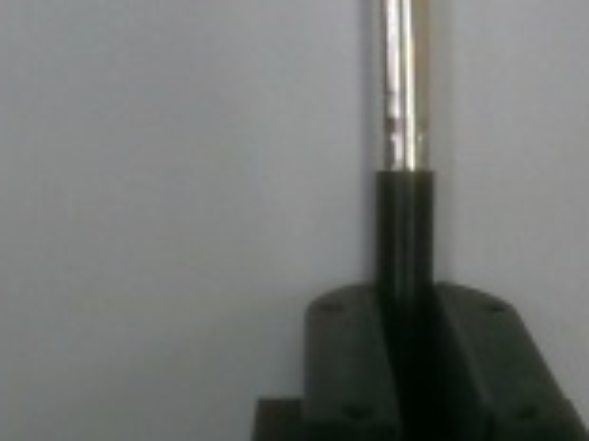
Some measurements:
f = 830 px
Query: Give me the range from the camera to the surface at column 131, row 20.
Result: 111mm
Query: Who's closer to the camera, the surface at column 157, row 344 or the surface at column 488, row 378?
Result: The surface at column 488, row 378
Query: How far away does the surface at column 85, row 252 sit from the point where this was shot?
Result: 112mm
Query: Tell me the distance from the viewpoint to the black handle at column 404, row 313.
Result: 95mm
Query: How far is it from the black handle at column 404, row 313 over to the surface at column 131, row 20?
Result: 53mm
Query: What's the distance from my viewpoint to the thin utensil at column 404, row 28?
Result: 111mm
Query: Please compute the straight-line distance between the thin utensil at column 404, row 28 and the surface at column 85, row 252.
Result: 52mm
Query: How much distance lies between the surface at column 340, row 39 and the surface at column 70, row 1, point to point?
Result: 35mm
